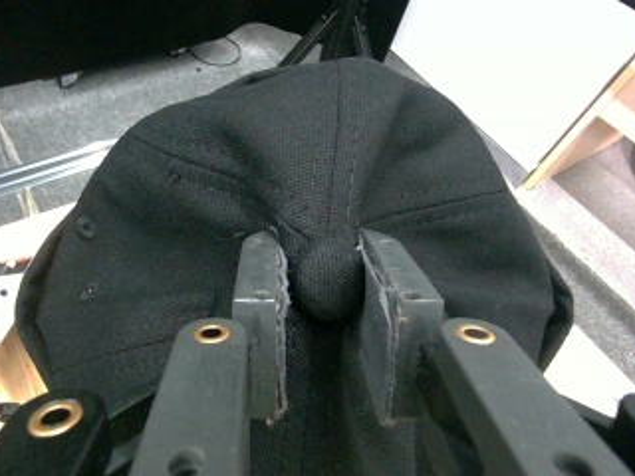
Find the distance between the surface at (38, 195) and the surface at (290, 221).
Best guess: 133.5 centimetres.
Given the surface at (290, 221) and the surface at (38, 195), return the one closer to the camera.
Closer: the surface at (290, 221)
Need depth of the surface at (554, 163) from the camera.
144.4 centimetres, roughly.
